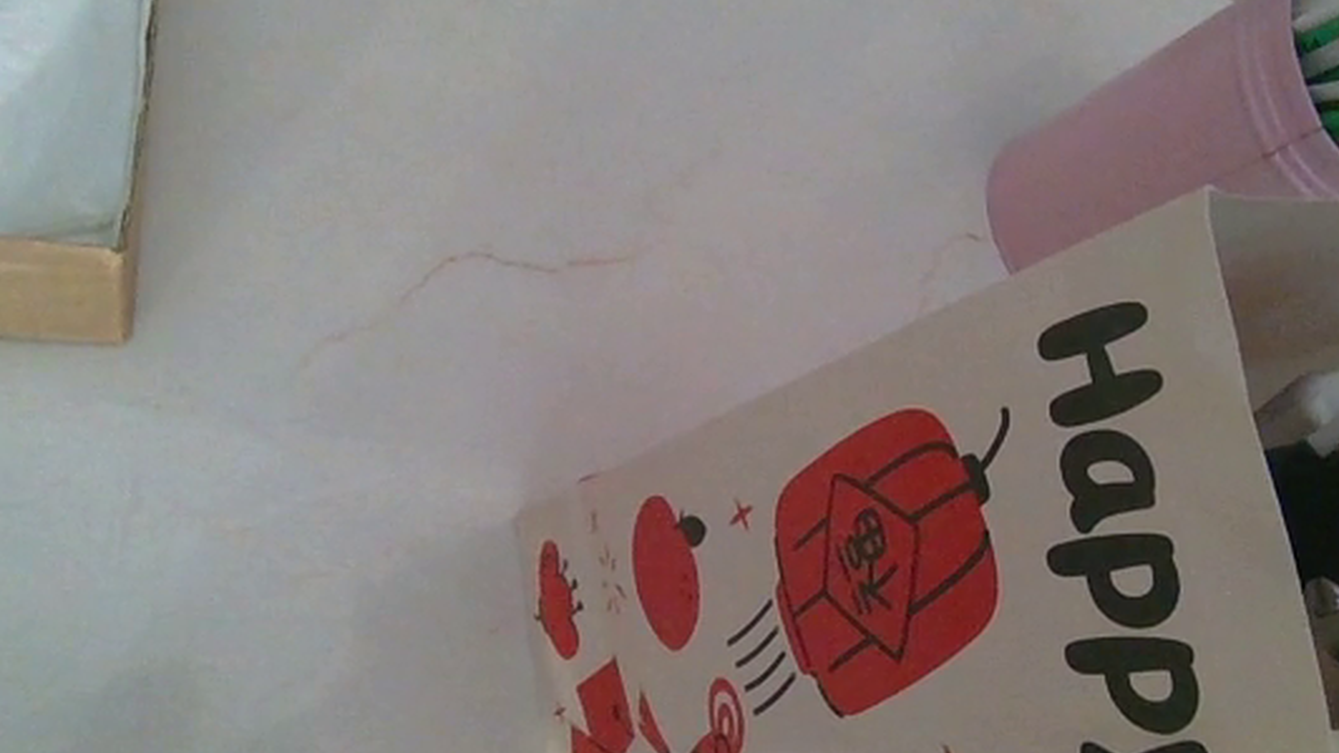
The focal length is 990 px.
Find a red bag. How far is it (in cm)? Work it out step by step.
Position in the image: (884, 555)
Opposite edges: (885, 697), (893, 413)
Size in the image = sqrt((893 - 885)^2 + (697 - 413)^2) = 284 px
Real size ≈ 4.9 cm
Distance from the camera = focal length * real size / size in the image = 990 * 4.9 / 284 = 17.1 cm
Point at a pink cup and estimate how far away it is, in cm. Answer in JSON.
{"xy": [1216, 109], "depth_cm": 38.6}
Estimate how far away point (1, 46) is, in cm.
26.2
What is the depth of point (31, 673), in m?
0.261
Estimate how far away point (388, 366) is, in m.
0.325
